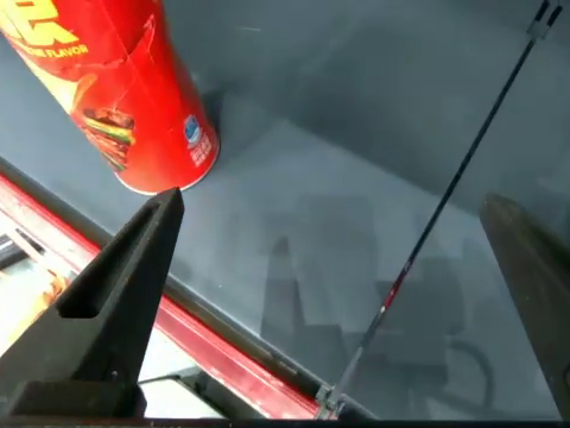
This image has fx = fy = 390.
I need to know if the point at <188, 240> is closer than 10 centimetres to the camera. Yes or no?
no
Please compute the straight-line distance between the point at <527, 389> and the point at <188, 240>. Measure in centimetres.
approximately 20.0 centimetres
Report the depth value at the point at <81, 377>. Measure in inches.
approximately 2.7 inches
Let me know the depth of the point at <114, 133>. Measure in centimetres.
approximately 19.5 centimetres
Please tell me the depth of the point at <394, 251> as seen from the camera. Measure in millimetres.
approximately 226 millimetres
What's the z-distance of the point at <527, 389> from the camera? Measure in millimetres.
approximately 186 millimetres
